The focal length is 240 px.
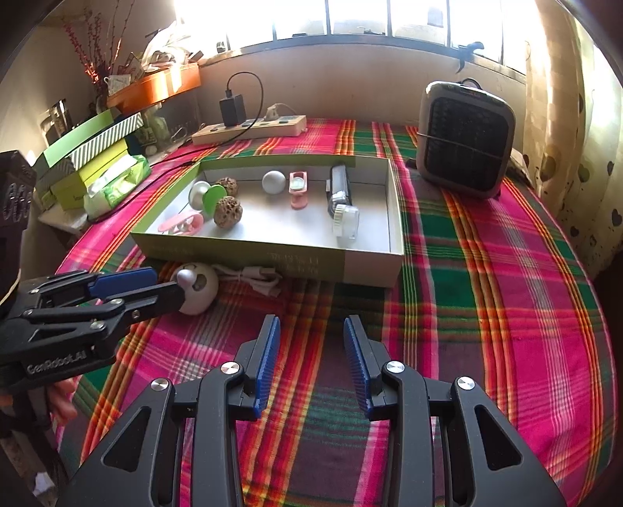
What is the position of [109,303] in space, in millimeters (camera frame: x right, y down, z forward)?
(-104, 22, 91)

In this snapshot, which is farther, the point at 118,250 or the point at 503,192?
the point at 503,192

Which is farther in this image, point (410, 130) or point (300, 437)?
point (410, 130)

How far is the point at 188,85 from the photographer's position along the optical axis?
0.435 m

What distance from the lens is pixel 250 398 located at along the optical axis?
0.068 metres

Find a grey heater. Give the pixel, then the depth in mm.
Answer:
(465,138), 195 mm

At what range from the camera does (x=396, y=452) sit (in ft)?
0.143

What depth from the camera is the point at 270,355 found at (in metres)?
0.091

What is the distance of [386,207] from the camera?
0.751ft

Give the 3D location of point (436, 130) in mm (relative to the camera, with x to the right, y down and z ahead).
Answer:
(141, -146, 211)

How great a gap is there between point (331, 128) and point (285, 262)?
0.382 meters

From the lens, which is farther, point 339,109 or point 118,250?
point 339,109

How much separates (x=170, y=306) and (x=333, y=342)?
0.105 metres

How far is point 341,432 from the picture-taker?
10.6 cm

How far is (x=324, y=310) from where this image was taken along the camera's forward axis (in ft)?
0.525

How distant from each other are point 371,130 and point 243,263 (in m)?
0.398

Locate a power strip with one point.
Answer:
(251, 133)

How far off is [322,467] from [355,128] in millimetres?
514

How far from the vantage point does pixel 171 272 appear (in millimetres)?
193
